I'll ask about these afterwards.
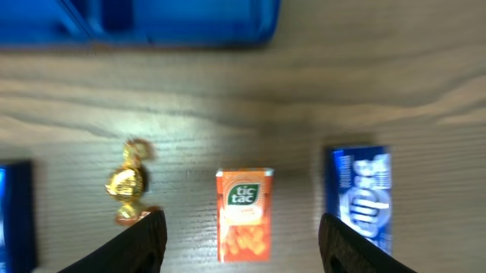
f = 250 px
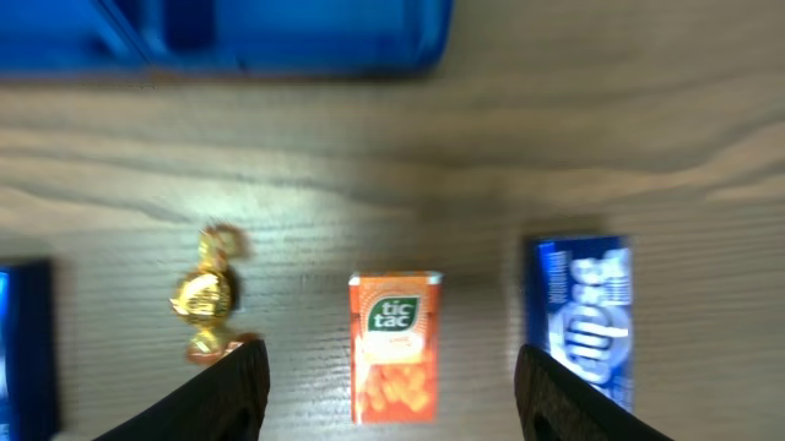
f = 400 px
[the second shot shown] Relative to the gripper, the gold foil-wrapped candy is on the left.
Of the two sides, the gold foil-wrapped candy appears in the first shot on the left.
